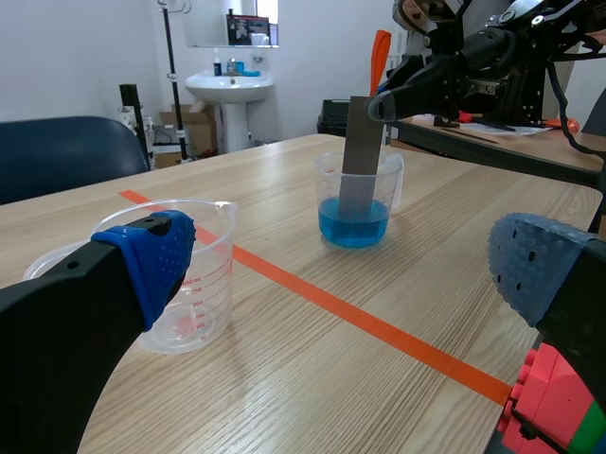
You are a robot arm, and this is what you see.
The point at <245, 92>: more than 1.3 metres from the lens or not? Yep
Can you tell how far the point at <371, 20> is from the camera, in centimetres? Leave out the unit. 233
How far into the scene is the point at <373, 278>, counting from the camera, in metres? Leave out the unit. 0.35
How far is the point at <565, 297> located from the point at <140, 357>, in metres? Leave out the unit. 0.26
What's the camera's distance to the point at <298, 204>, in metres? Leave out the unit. 0.52
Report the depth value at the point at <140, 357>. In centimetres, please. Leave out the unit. 26
